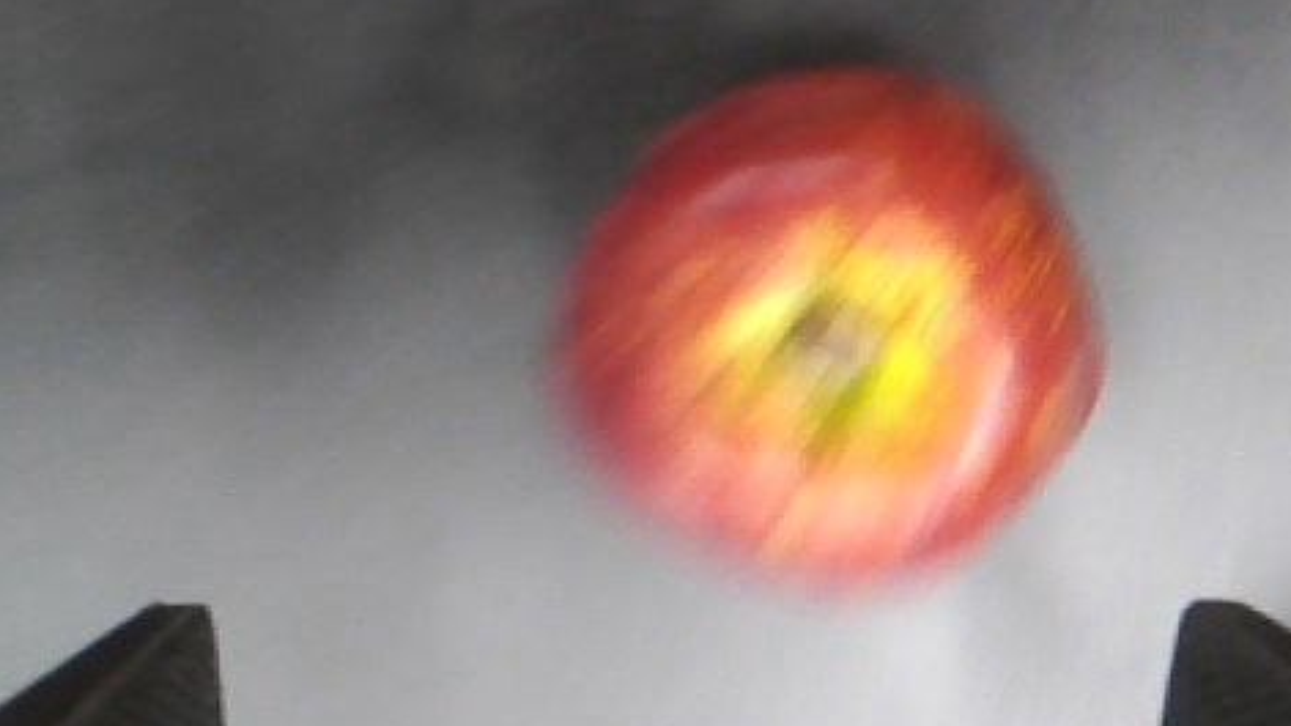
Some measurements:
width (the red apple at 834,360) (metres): 0.062
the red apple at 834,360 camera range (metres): 0.152
